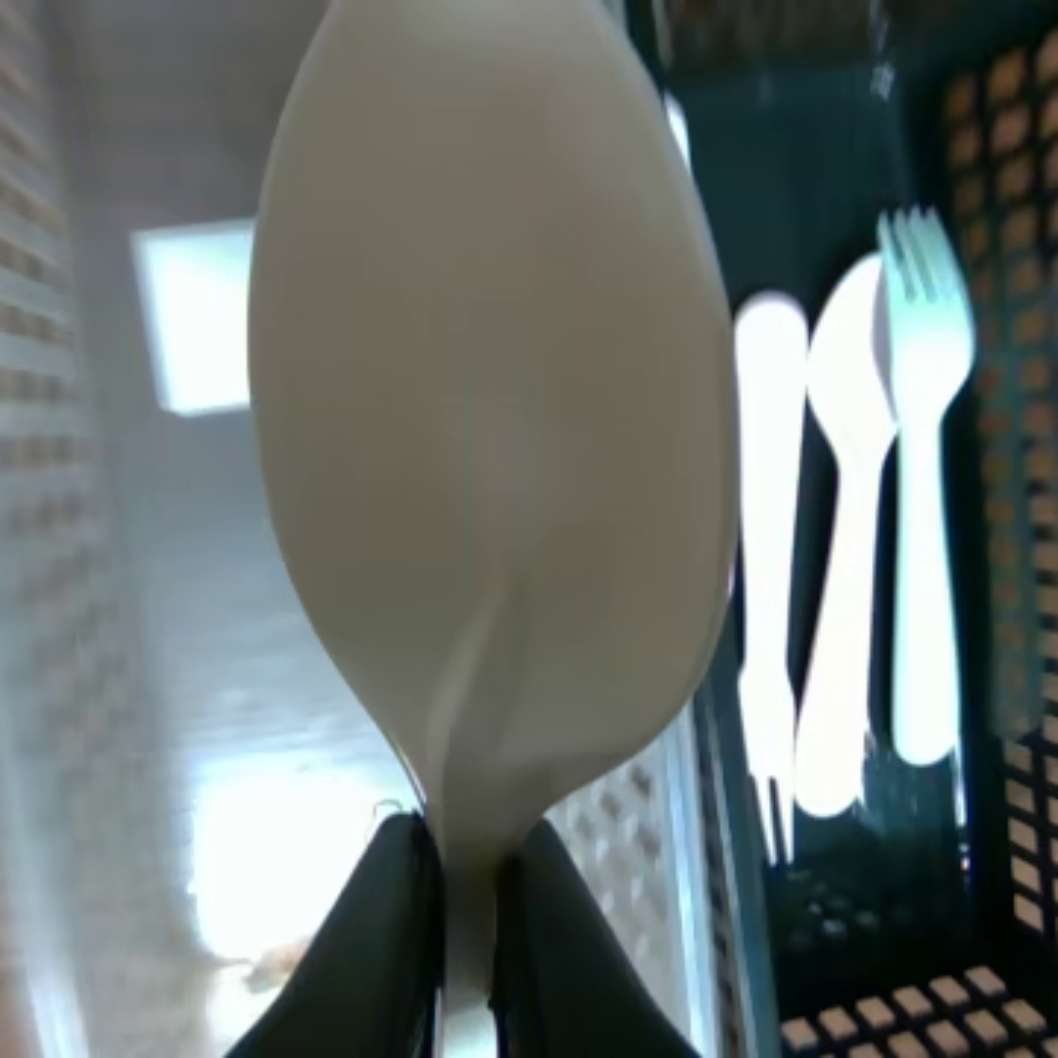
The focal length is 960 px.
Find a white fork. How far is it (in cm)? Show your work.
Position in the image: (930, 307)
Edge pixels: (923, 212), (939, 758)
Size in the image = sqrt((939 - 923)^2 + (758 - 212)^2) = 546 px
True size: about 15.7 cm
Distance = focal length * true size / size in the image = 960 * 15.7 / 546 = 27.6 cm
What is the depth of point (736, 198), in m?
0.255
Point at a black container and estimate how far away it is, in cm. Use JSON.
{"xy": [1015, 915], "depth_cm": 28.1}
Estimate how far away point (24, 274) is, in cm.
23.2
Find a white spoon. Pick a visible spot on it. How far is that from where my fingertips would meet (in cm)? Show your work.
Where the fingertips would meet: pixel (446, 869), depth: about 9.5 cm
White spoon: pixel (850, 409), depth: about 26.2 cm
Ahead = object depth - fingertip depth = 26.2 - 9.5 = 16.7 cm
Right of the fingertips: about 10.9 cm
Down from the fingertips: about -6.7 cm
Straight-line distance = sqrt(ahead^2 + right^2 + down^2) = sqrt(16.7^2 + 10.9^2 + (-6.7)^2) = 21.0 cm
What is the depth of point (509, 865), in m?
0.080
